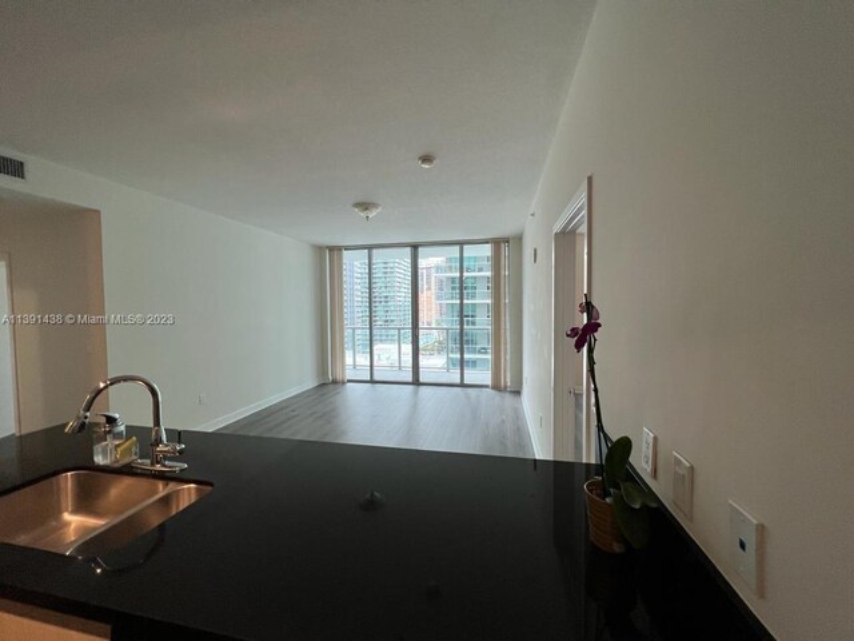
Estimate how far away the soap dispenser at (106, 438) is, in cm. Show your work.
Opposite edges: (107, 411), (110, 465)
Real size ≈ 19.9 cm
Apparent size = sqrt((110 - 107)^2 + (465 - 411)^2) = 54 px
Focal length ≈ 370 px
Depth = focal length * real size / apparent size = 370 * 19.9 / 54 = 136.4 cm
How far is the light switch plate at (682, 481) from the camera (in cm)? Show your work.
Opposite edges: (673, 451), (689, 520)
Real size ≈ 15.3 cm
Apparent size = sqrt((689 - 673)^2 + (520 - 451)^2) = 71 px
Depth = focal length * real size / apparent size = 370 * 15.3 / 71 = 79.7 cm
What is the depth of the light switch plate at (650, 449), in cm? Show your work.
Opposite edges: (650, 429), (648, 476)
Real size ≈ 12.3 cm
Apparent size = sqrt((650 - 648)^2 + (476 - 429)^2) = 47 px
Depth = focal length * real size / apparent size = 370 * 12.3 / 47 = 96.8 cm
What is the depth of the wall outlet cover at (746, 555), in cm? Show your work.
Opposite edges: (728, 501), (761, 597)
Real size ≈ 16.5 cm
Apparent size = sqrt((761 - 728)^2 + (597 - 501)^2) = 102 px
Depth = focal length * real size / apparent size = 370 * 16.5 / 102 = 59.9 cm
